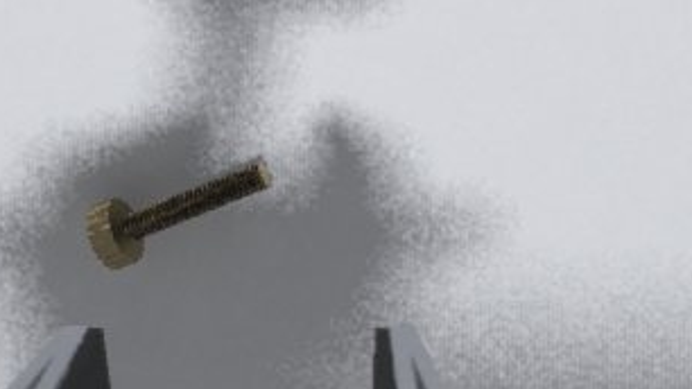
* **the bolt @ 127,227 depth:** 7.9 in
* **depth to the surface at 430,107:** 8.0 in
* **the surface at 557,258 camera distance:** 8.9 in
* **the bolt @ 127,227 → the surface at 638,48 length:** 5.8 in
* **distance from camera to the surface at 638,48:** 7.7 in
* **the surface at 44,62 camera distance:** 7.6 in
